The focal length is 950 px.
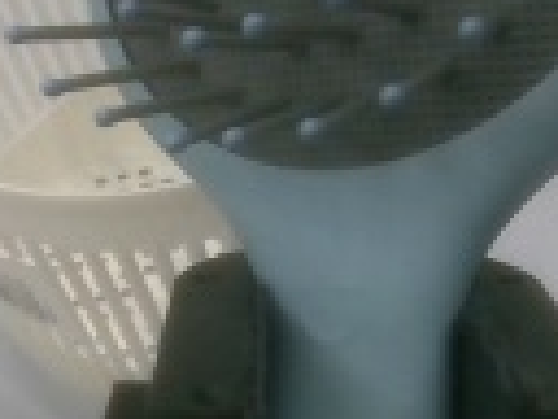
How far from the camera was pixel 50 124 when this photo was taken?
0.337 m

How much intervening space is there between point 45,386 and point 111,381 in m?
0.041

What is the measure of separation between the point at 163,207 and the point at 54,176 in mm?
153

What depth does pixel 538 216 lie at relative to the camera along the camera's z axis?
319mm

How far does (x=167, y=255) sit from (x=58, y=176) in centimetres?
14.5

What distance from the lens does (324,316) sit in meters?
0.091

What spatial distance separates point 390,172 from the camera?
90mm

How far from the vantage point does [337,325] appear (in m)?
0.090

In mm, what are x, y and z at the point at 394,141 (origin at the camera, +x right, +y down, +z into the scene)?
(11, -6, 89)

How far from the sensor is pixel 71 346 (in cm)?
25.8

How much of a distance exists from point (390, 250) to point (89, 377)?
19.6cm

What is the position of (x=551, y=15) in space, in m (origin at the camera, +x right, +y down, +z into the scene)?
(0.024, -0.017, 0.085)

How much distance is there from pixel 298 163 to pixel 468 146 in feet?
0.052

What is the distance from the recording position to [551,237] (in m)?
0.311

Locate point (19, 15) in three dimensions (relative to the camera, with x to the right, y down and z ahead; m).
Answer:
(-0.085, -0.063, 0.314)

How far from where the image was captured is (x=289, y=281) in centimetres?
9.3

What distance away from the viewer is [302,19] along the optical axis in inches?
3.51
